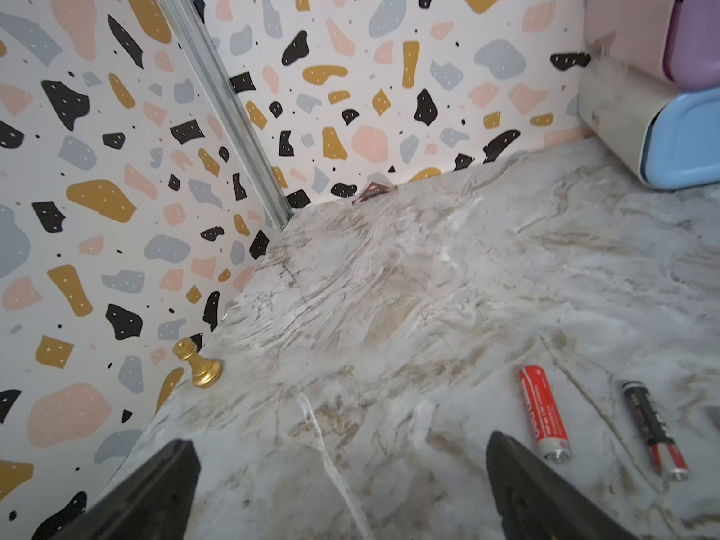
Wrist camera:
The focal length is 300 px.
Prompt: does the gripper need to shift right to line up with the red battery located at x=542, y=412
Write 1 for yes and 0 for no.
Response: 1

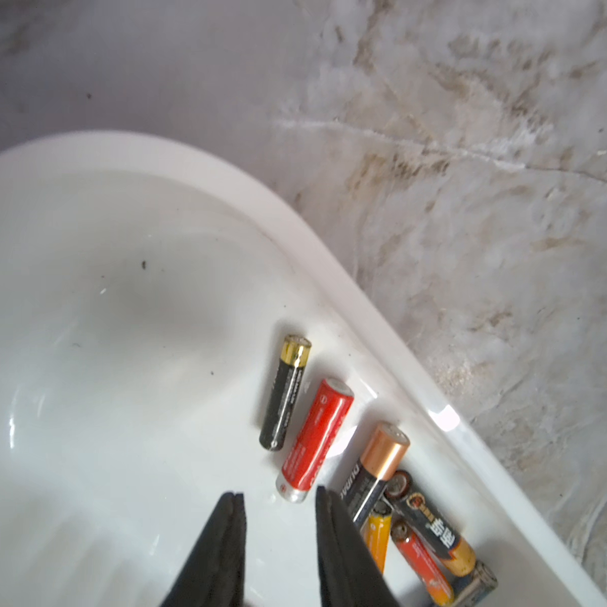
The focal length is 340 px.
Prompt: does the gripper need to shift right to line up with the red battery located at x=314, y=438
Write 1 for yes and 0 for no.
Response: 1

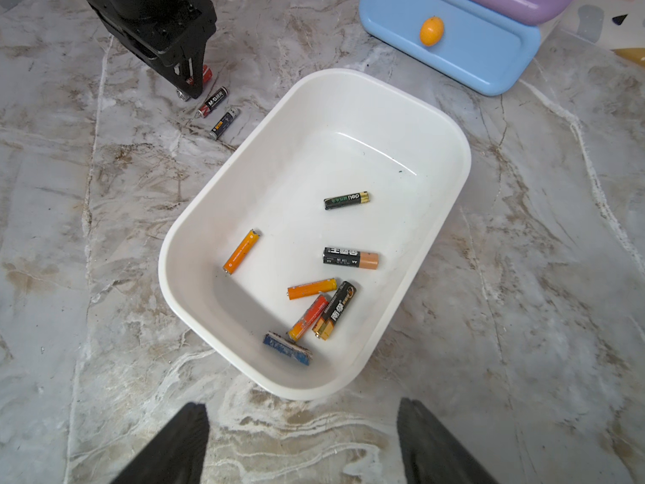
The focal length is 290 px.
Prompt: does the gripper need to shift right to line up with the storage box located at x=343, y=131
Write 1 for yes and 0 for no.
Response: 1

